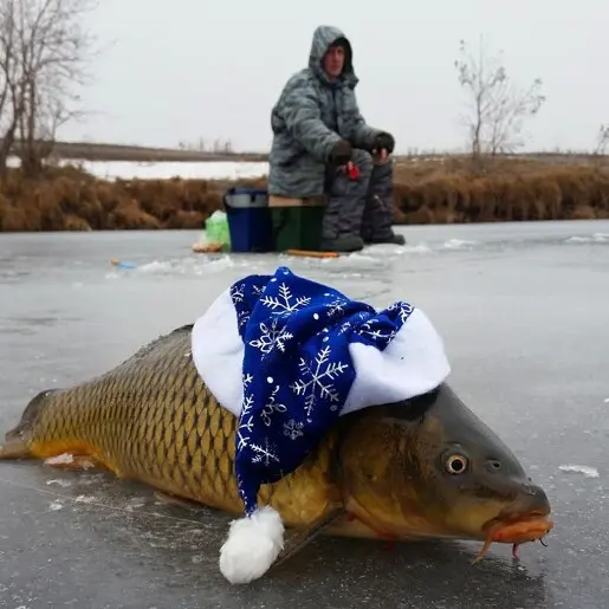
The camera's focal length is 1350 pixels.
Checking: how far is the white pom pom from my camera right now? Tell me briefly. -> The depth of the white pom pom is 128 centimeters.
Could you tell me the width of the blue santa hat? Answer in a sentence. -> To fit around the blue santa hat, the fingers should spread 29 centimeters.
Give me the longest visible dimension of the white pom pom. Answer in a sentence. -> The longest visible dimension of the white pom pom is 8 centimeters.
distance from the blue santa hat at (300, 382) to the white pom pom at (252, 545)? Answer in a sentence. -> The white pom pom at (252, 545) lies at a distance from the blue santa hat at (300, 382) of about 16 centimeters.
